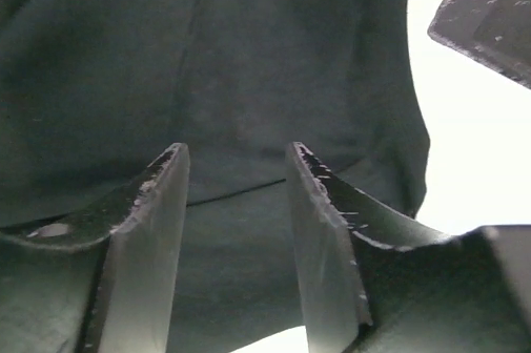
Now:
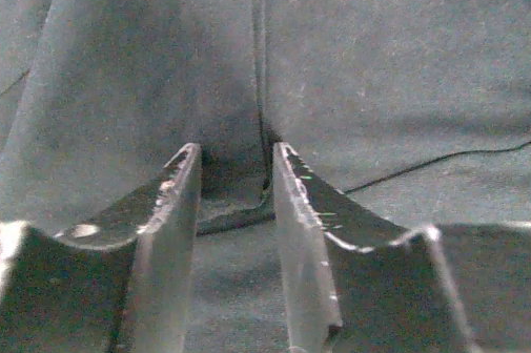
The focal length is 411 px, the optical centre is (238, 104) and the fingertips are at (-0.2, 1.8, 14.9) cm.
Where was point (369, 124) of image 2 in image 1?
[244, 149]
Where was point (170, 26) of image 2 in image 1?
[120, 44]
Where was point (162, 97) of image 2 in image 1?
[94, 96]
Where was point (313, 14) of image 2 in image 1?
[222, 65]
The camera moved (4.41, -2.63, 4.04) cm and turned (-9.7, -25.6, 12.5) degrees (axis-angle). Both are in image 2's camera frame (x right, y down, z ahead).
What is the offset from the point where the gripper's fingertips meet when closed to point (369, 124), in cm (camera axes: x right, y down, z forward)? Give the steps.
Same point in image 1: (244, 149)
Lens distortion: small
Corrected for the turn = (244, 149) rotated by (9.7, 25.6, -12.5) degrees = (444, 55)
Disparity in x = 444 − 369 = 75 px
Pixels from centre = 444 − 238 = 206 px
Depth = (focal length × move right − pixels from centre × move ahead) / disparity = (411 × 4.41 − 206 × 4.04) / 75 = (1812.51 − 832.24) / 75 = 980.27 / 75 = 13.1 cm
Right of the camera = (x − centre x) × depth / focal length = (369 − 238) × 13.1 / 411 = 4.2 cm
Down from the camera = (y − centre y) × depth / focal length = (124 − 104) × 13.1 / 411 = 0.6 cm
Offset = (right, down, depth) − fingertips = (4.2, 0.6, 13.1) − (-0.2, 1.8, 14.9) = (4.4, -1.2, -1.8) cm
Would the fingertips close on that exact spot? no
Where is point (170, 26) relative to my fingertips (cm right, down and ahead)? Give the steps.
Same point in image 1: (120, 44)
Lens distortion: small
Corrected for the turn = (120, 44) rotated by (9.7, 25.6, -12.5) degrees = (287, -20)
Disparity in x = 287 − 170 = 117 px
Pixels from centre = 287 − 238 = 49 px
Depth = (focal length × move right − pixels from centre × move ahead) / disparity = (411 × 4.41 − 49 × 4.04) / 117 = (1812.51 − 197.96) / 117 = 1614.55 / 117 = 13.8 cm
Right of the camera = (x − centre x) × depth / focal length = (170 − 238) × 13.8 / 411 = -2.3 cm
Down from the camera = (y − centre y) × depth / focal length = (26 − 104) × 13.8 / 411 = -2.6 cm
Offset = (right, down, depth) − fingertips = (-2.3, -2.6, 13.8) − (-0.2, 1.8, 14.9) = (-2.1, -4.4, -1.1) cm
Would the fingertips close on that exact spot? no
